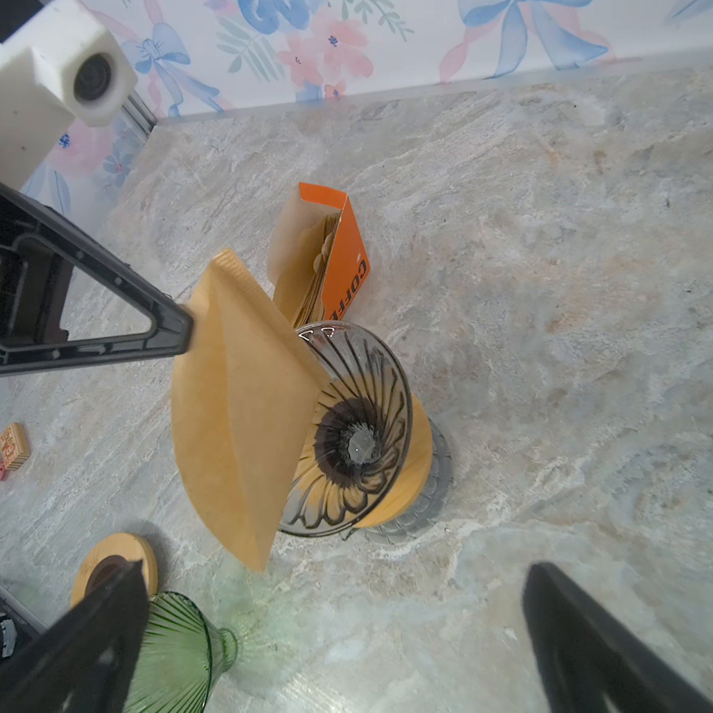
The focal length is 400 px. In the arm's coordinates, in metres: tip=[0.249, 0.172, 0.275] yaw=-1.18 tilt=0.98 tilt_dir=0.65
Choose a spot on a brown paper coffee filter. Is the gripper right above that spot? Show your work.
Brown paper coffee filter: pixel (250, 377)
Spot straight below the gripper: (453, 573)
Error right in the picture ≈ -0.049 m
Error up in the picture ≈ 0.071 m
Picture right, in the arm's axes = (cos(yaw), sin(yaw)) = (cos(-1.18), sin(-1.18)) = (0.381, -0.925)
Picture up, in the arm's axes = (-sin(yaw), cos(yaw)) = (0.925, 0.381)
Move = error right * picture right + error up * picture up = -0.049 * (0.381, -0.925) + 0.071 * (0.925, 0.381) = (0.047, 0.072) m
Target = tip + move = (0.249, 0.172) + (0.047, 0.072) = (0.296, 0.244) m
Distance to move = sqrt(0.047^2 + 0.072^2) = 0.086 m
Lined up (within 0.02 m)? 0.086 >= 0.02, so no
